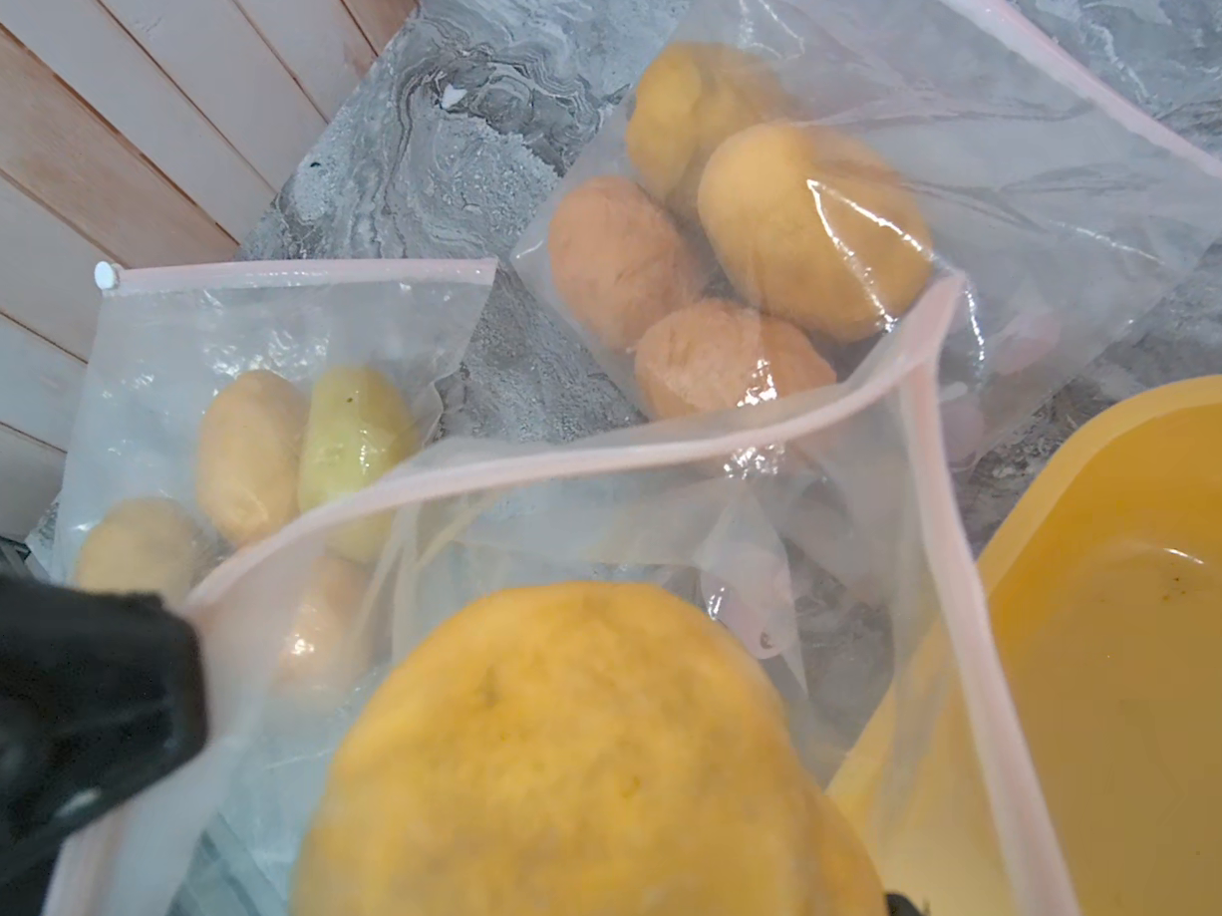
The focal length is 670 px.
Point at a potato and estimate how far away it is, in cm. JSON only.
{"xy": [580, 847], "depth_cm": 6.6}
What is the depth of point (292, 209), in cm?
48.5
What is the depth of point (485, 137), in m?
0.43
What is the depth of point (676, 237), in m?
0.28
